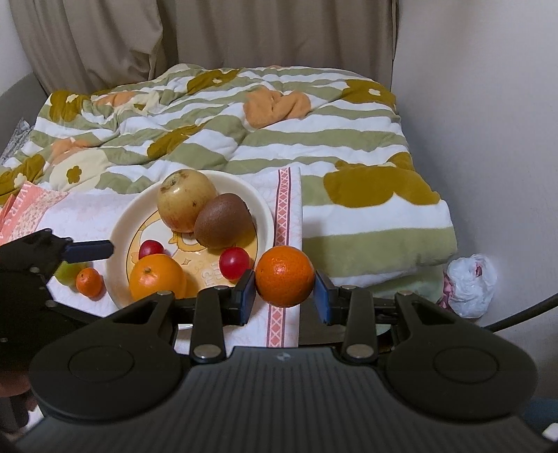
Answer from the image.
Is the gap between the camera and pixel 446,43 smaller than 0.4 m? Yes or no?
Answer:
No
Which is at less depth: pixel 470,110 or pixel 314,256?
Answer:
Pixel 314,256
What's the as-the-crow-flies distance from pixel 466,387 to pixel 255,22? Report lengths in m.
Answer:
~1.394 m
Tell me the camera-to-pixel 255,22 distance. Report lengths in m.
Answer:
~1.014 m
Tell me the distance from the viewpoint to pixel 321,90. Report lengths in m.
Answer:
~0.844 m
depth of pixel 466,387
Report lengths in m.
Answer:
~0.036 m
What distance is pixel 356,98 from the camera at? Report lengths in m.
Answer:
~0.836 m
